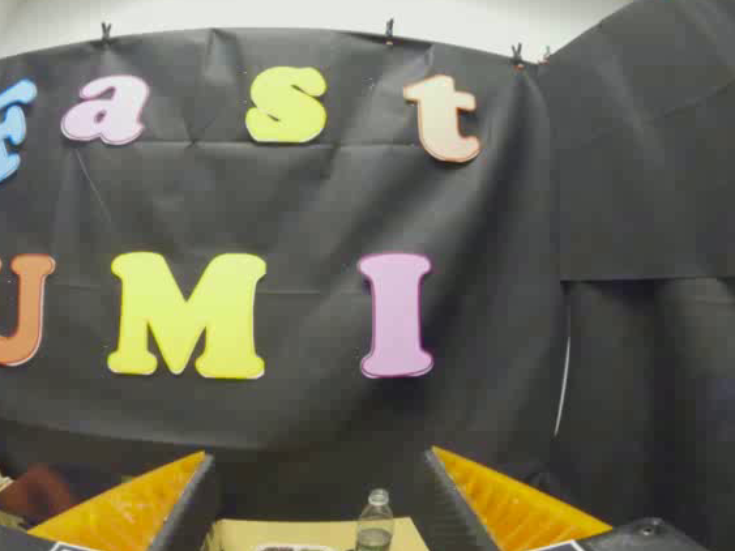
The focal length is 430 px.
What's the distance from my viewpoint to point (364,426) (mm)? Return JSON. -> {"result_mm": 860}
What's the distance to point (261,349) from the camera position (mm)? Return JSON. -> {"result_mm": 838}
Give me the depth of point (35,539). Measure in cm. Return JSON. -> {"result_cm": 5.4}
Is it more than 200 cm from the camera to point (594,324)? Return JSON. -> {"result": false}
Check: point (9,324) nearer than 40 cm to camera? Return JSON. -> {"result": false}
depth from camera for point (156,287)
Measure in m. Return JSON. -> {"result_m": 0.808}
